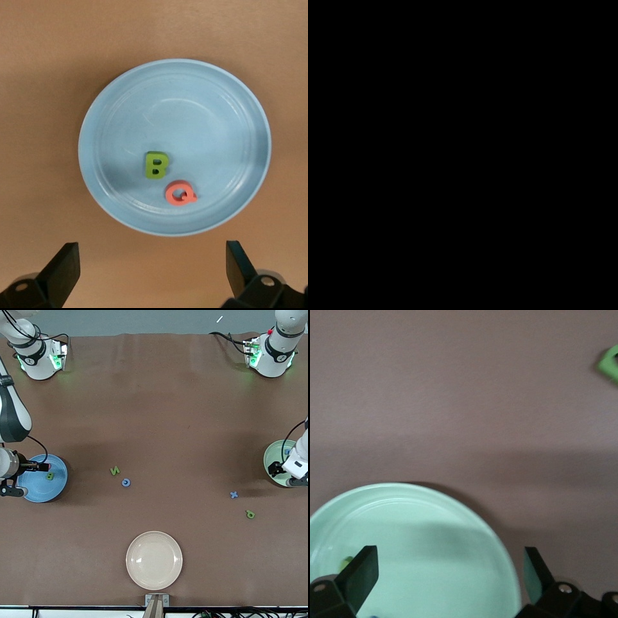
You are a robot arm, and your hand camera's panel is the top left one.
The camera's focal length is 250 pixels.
In the gripper's frame, the blue plate at (219,115) sits relative to its pointing line, up or down, at 89 mm up.
The forward offset of the blue plate at (219,115) from the gripper's fingertips along the gripper's pointing direction is 106 mm.
The left/right gap between the gripper fingers and the blue plate at (219,115) measures 64 mm right.
